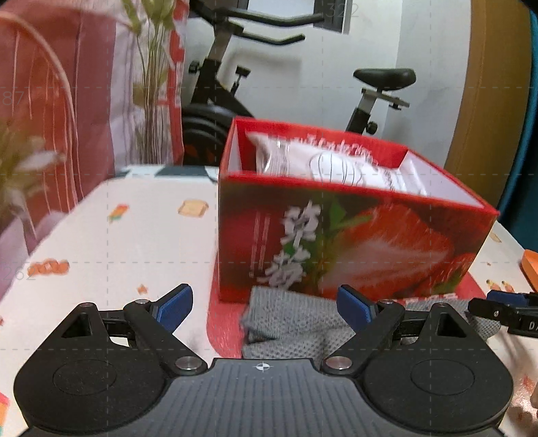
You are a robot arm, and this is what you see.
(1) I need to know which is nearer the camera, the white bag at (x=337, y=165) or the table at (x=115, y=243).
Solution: table
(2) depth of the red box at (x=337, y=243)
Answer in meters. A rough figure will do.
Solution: 0.20
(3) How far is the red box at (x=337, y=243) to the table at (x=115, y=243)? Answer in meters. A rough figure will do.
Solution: 0.25
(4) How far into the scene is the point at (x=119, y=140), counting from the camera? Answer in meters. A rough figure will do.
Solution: 0.43
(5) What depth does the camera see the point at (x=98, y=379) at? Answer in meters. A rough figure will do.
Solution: 0.04
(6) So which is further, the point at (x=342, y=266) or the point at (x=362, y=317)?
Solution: point at (x=342, y=266)
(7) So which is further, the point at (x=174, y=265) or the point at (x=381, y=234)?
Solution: point at (x=174, y=265)
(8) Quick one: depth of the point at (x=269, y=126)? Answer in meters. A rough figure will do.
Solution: 0.35
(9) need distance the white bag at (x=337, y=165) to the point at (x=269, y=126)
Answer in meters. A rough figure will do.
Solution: 0.11
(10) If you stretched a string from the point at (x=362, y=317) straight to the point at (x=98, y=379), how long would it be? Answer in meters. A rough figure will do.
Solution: 0.11
